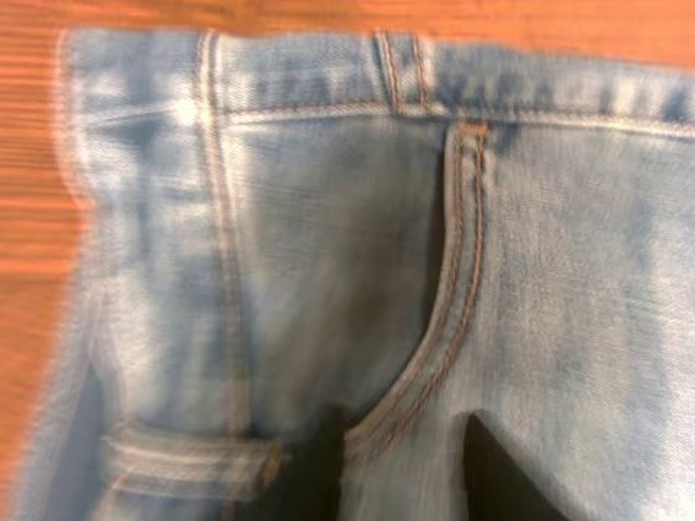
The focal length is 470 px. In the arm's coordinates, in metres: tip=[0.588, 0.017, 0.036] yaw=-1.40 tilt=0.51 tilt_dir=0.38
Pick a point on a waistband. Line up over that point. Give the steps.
Waistband: pixel (294, 77)
Going straight down, the gripper lands at: (417, 392)
Error right in the image ≈ -0.036 m
Error up in the image ≈ 0.087 m
Image right, in the arm's axes = (cos(yaw), sin(yaw)) = (cos(-1.40), sin(-1.40)) = (0.170, -0.985)
Image up, in the arm's axes = (-sin(yaw), cos(yaw)) = (0.985, 0.170)
Move = error right * image right + error up * image up = -0.036 * (0.170, -0.985) + 0.087 * (0.985, 0.170) = (0.080, 0.050) m
Target = tip + move = (0.588, 0.017) + (0.080, 0.050) = (0.668, 0.067) m
Length of the move = sqrt(0.080^2 + 0.050^2) = 0.094 m
Already lined up (within 0.02 m)? 0.094 >= 0.02, so no
